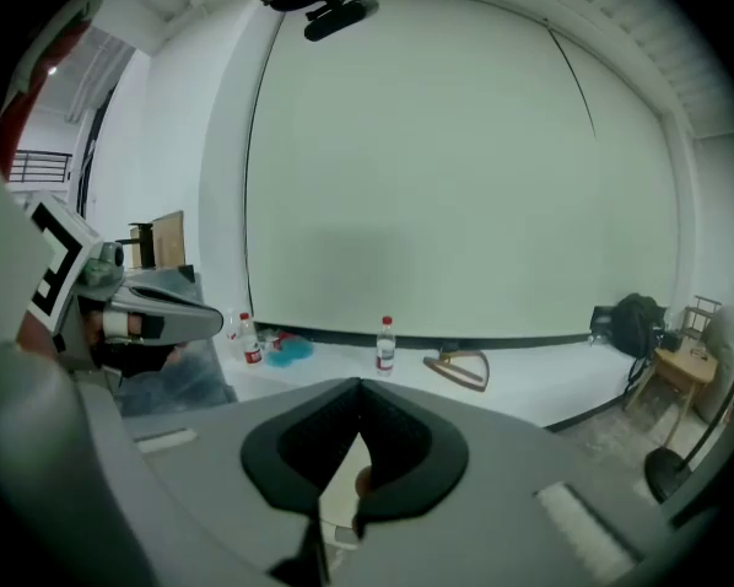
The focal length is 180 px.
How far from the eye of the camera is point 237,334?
2.057 feet

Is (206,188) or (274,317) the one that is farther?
(274,317)

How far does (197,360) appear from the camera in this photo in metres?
0.491

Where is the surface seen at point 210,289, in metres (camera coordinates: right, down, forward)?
(-0.579, -0.013, 0.559)

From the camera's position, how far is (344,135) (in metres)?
0.545

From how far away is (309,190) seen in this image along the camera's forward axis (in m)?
0.614

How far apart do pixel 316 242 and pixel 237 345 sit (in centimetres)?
52.0

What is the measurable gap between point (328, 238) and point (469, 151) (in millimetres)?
612

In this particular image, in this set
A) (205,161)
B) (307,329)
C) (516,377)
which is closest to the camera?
(205,161)

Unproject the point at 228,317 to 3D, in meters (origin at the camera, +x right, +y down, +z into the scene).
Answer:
(-0.542, 0.098, 0.622)

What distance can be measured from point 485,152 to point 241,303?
1.161 meters

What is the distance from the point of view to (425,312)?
0.690 meters

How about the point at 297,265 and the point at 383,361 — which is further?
the point at 297,265

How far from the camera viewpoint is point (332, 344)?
0.851 m

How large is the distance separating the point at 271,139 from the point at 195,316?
2.683ft

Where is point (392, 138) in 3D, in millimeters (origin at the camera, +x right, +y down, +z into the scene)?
(93, -547, 533)

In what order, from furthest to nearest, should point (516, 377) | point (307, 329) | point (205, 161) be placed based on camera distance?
point (307, 329) > point (516, 377) > point (205, 161)

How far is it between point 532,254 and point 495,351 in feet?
1.534

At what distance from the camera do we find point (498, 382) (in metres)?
0.573

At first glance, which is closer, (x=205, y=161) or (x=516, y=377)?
(x=205, y=161)

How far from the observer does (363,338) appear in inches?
34.80

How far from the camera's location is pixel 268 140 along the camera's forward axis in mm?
568

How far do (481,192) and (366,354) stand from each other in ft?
2.574
